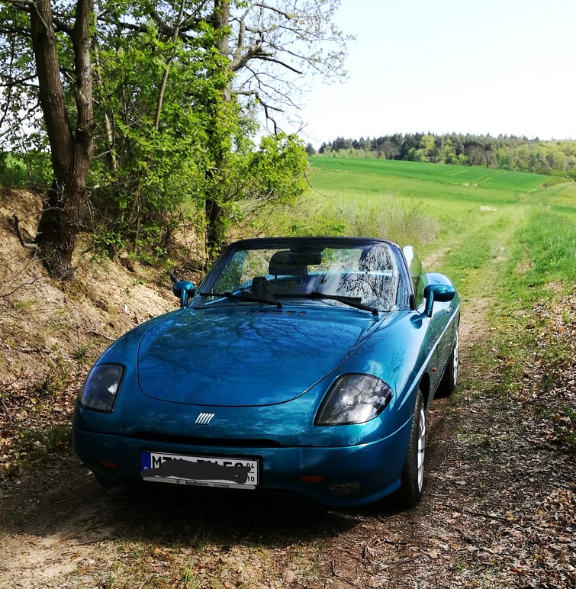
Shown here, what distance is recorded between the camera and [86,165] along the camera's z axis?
27.6 feet

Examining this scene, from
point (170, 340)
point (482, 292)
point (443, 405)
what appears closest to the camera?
point (170, 340)

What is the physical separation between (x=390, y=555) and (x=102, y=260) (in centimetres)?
757

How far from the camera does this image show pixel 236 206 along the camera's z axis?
40.2ft

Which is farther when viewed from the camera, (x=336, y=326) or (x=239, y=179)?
(x=239, y=179)

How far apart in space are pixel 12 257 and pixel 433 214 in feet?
111

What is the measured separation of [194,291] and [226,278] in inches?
10.8

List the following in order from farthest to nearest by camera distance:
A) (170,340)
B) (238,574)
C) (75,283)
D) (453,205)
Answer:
(453,205), (75,283), (170,340), (238,574)

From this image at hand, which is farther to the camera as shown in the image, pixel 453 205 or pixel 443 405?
pixel 453 205

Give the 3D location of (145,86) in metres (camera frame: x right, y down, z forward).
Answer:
(-2.28, -3.32, 10.05)

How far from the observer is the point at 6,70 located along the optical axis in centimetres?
976

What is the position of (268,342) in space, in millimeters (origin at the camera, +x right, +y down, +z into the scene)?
(-113, 284, 3690)

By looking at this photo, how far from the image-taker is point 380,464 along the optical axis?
322 cm

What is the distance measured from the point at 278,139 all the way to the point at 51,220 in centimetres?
543

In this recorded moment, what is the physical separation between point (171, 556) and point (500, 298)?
1104cm

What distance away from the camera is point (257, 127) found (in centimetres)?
1319

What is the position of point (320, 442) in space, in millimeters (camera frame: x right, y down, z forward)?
(158, 721, 3071)

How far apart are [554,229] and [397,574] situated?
25682 mm

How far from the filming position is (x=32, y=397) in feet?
19.7

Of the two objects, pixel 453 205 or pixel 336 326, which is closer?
pixel 336 326

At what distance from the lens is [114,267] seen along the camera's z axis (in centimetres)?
1010

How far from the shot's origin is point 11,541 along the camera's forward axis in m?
3.36

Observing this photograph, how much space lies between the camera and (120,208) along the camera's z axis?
10.2 metres
